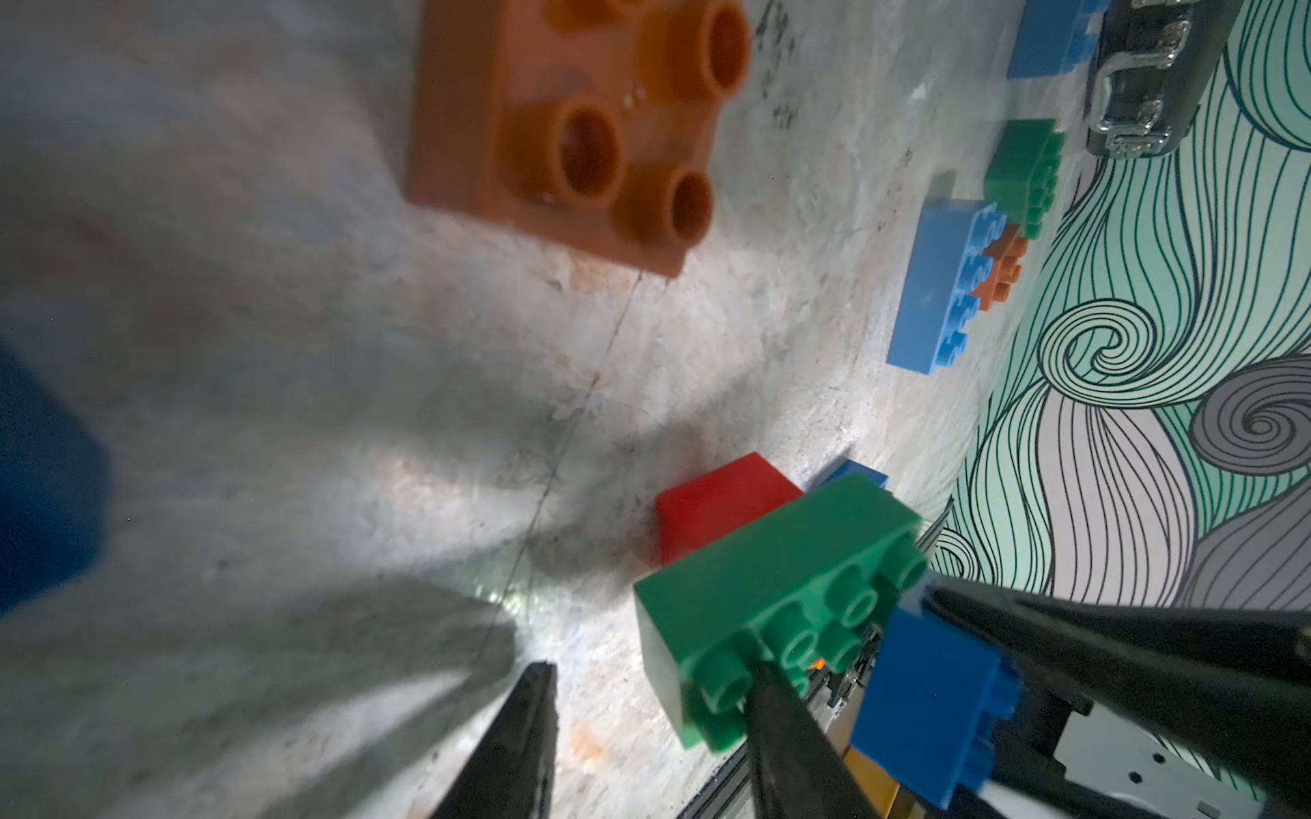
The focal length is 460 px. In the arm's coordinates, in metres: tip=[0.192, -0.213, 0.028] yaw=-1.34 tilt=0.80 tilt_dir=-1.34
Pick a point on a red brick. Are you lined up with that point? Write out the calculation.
Red brick: at (715, 504)
Where the gripper would land if it went straight down: (647, 677)
Offset right in the picture ≈ 0.038 m
Offset up in the picture ≈ 0.016 m
Picture right, in the arm's axes = (cos(yaw), sin(yaw)) = (cos(-1.34), sin(-1.34)) = (0.229, -0.973)
Picture up, in the arm's axes = (-sin(yaw), cos(yaw)) = (0.973, 0.229)
Move = offset right × picture right + offset up × picture up = 0.038 × (0.229, -0.973) + 0.016 × (0.973, 0.229) = (0.024, -0.033) m
Goal = tip + move = (0.192, -0.213) + (0.024, -0.033) = (0.216, -0.246) m
Distance to move = √(0.024² + (-0.033)²) = 0.041 m
Lined up (within 0.02 m)? 0.041 ≥ 0.02, so no
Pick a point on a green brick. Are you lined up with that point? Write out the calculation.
Green brick: at (767, 574)
Where the gripper would land if it went straight down: (647, 677)
Offset right in the picture ≈ 0.025 m
Offset up in the picture ≈ 0.017 m
Picture right, in the arm's axes = (cos(yaw), sin(yaw)) = (cos(-1.34), sin(-1.34)) = (0.229, -0.973)
Picture up, in the arm's axes = (-sin(yaw), cos(yaw)) = (0.973, 0.229)
Move = offset right × picture right + offset up × picture up = 0.025 × (0.229, -0.973) + 0.017 × (0.973, 0.229) = (0.022, -0.020) m
Goal = tip + move = (0.192, -0.213) + (0.022, -0.020) = (0.214, -0.233) m
Distance to move = √(0.022² + (-0.020)²) = 0.030 m
Lined up (within 0.02 m)? 0.030 ≥ 0.02, so no
